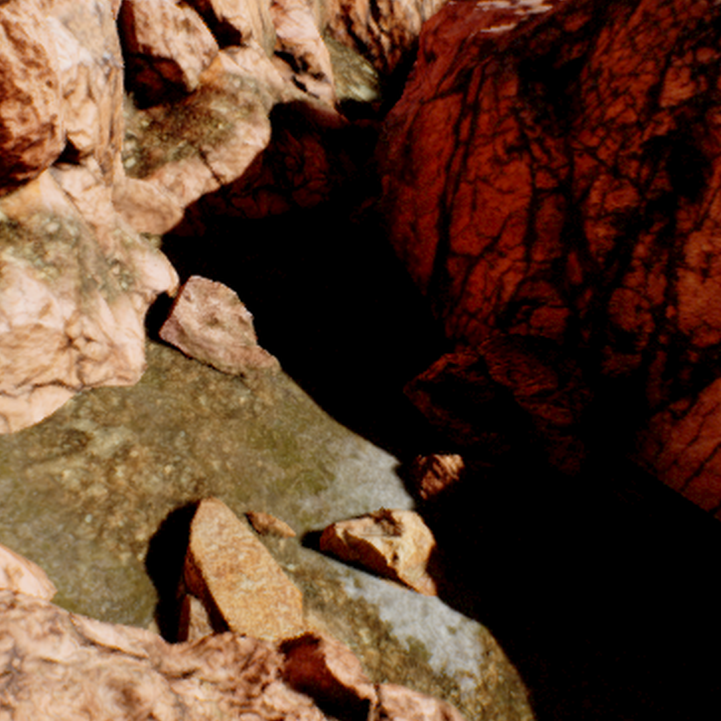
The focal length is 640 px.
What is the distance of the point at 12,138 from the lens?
11690mm

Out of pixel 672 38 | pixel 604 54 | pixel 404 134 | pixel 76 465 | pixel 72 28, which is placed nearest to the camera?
pixel 76 465

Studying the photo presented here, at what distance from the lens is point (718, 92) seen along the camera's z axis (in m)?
15.6

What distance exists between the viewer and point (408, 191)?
24031 millimetres

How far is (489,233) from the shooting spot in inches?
767

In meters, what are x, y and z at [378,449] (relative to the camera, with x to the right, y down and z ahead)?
(0.33, 2.18, 16.58)

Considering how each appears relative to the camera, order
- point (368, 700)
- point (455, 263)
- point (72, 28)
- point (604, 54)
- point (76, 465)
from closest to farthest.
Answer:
point (368, 700) → point (76, 465) → point (72, 28) → point (604, 54) → point (455, 263)

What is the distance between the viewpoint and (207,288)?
59.7ft

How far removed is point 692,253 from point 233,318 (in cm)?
1203

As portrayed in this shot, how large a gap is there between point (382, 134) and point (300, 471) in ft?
53.5

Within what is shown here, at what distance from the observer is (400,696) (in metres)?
10.8

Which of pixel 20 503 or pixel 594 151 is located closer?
pixel 20 503

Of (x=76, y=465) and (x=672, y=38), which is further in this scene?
(x=672, y=38)

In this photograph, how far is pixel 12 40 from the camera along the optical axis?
1087cm

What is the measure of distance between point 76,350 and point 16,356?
63.1 inches

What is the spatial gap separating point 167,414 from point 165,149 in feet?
41.3

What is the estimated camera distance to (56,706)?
7.60 metres

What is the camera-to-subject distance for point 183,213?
2158 centimetres

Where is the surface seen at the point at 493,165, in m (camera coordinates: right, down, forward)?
(3.89, -5.96, 19.31)

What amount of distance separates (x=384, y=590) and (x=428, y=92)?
19.2 metres

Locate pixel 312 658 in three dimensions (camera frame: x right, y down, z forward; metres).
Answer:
(-0.81, 4.47, 10.13)

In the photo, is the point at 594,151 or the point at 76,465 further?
the point at 594,151

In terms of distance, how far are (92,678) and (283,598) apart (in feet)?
14.6
